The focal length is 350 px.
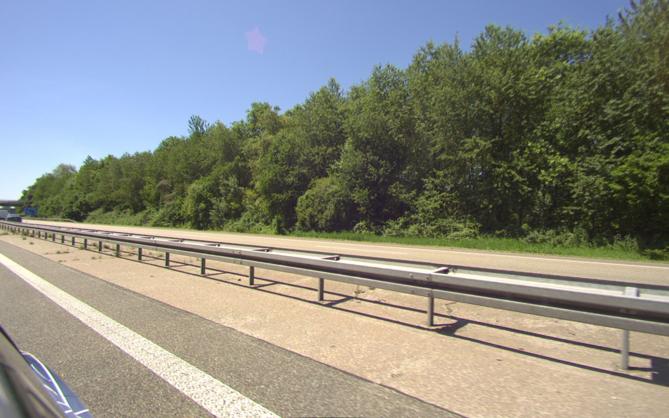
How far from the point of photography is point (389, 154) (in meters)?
32.0

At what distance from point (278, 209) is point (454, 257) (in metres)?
26.7

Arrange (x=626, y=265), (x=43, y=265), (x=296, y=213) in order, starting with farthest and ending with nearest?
(x=296, y=213) > (x=626, y=265) > (x=43, y=265)

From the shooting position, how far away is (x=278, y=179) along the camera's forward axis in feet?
123

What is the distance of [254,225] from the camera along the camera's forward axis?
1781 inches

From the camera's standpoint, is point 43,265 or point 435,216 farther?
point 435,216

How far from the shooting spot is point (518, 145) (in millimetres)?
24996

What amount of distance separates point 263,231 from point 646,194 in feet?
117

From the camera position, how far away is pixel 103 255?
12170 mm

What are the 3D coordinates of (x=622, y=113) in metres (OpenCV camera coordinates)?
(18.99, -5.94, 22.48)

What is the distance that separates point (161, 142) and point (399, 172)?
57918 mm

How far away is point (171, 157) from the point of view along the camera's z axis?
198 ft

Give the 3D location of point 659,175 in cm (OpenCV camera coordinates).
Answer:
(1801, -172, 1896)

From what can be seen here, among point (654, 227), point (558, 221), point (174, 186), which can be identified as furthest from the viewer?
point (174, 186)

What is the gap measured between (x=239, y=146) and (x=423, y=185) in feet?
99.8

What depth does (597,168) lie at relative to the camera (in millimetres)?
20708

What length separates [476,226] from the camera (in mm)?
26291

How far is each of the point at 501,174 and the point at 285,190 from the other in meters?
21.4

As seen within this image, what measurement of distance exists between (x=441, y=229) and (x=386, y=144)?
9.00m

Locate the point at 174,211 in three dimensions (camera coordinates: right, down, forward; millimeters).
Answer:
(-26251, 562, 58776)

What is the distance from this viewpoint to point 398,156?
105ft

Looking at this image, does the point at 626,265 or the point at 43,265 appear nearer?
the point at 43,265

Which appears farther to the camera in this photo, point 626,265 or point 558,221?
point 558,221
